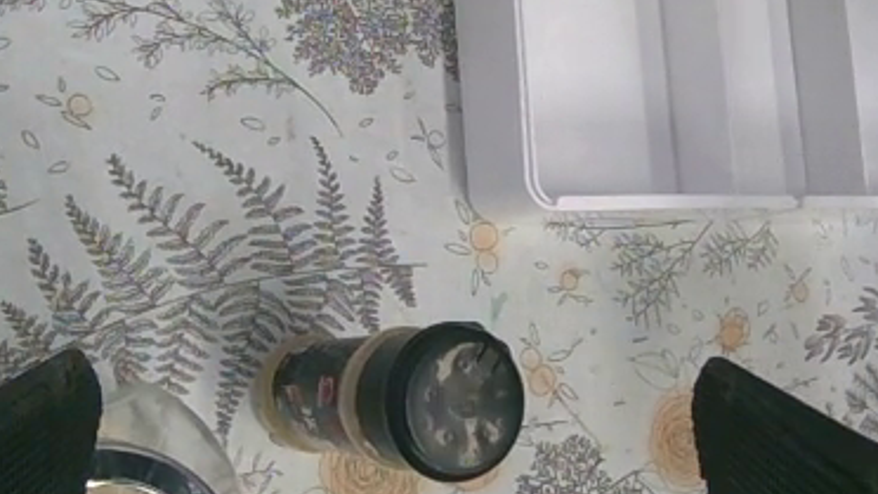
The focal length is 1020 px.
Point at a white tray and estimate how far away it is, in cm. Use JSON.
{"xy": [683, 79], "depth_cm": 43.4}
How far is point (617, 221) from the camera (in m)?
0.425
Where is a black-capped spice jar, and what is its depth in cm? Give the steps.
Location: (404, 398)
Edge pixels: (389, 329), (389, 464)
Apparent size = 464 − 329 = 135 px
Real size ≈ 3.5 cm
Distance from the camera = focal length × real size / apparent size = 1020 × 3.5 / 135 = 26.4 cm
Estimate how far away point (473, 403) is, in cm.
26.2
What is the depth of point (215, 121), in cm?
34.8
